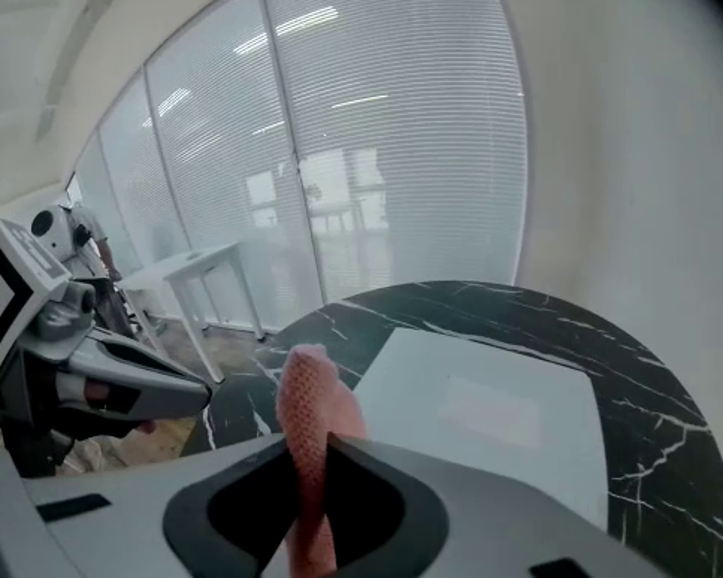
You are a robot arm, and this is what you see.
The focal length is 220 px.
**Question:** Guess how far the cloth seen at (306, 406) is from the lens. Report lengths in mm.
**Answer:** 75 mm

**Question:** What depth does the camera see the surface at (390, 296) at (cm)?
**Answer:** 52.0 cm

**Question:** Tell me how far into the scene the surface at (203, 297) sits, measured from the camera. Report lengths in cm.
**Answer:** 174.8 cm

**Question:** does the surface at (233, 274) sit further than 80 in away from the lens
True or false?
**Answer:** false

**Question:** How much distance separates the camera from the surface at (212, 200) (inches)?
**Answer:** 51.4 in

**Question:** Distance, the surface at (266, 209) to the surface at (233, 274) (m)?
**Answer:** 0.541 m

